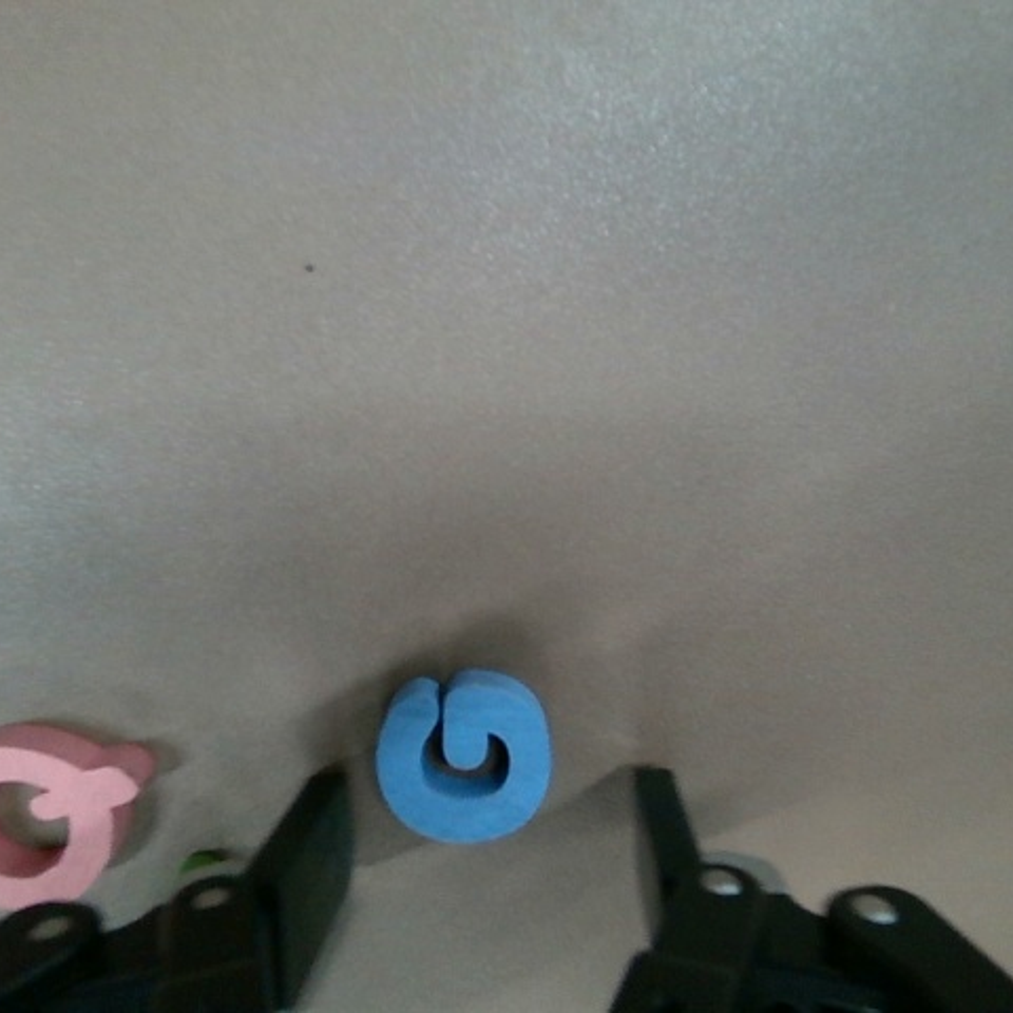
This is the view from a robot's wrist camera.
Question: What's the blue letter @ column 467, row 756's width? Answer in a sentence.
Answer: It measures about 3 centimetres.

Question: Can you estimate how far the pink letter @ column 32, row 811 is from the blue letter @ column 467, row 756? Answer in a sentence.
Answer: It comes to 8 centimetres.

